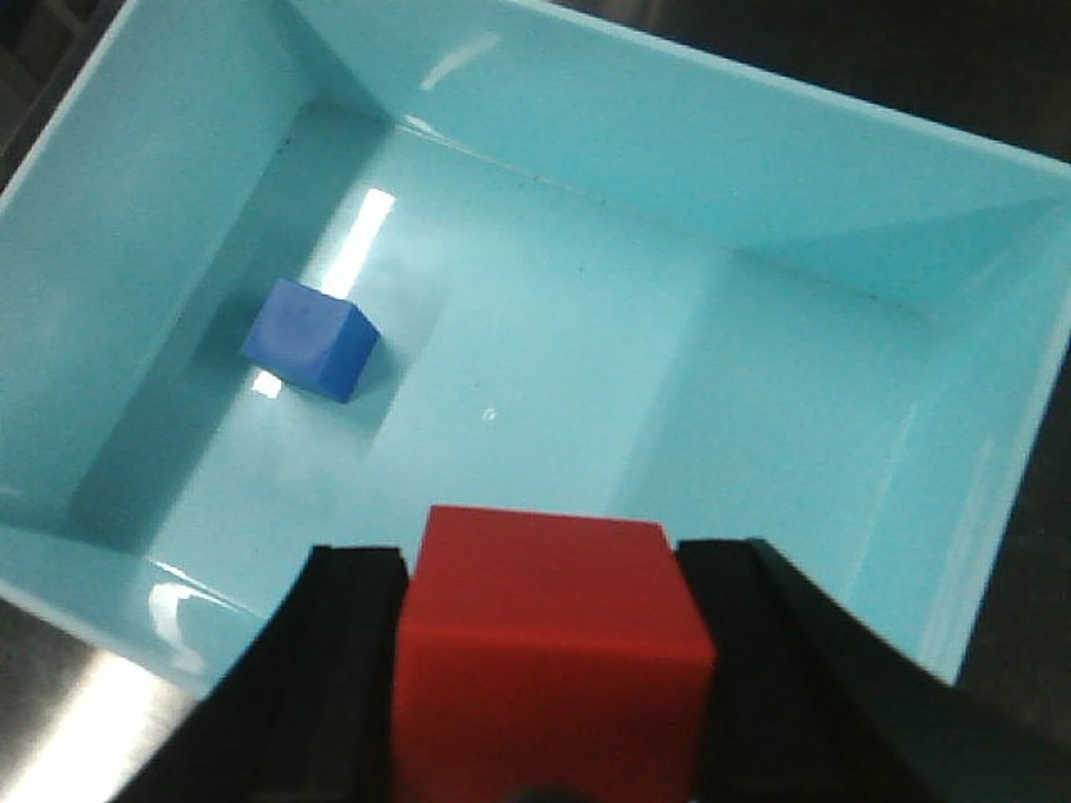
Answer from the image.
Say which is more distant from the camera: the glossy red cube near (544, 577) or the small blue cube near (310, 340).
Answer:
The small blue cube
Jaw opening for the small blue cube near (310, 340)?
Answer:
4.7cm
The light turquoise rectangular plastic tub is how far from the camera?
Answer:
31.1cm
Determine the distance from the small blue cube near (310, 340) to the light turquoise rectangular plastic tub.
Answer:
8.7cm
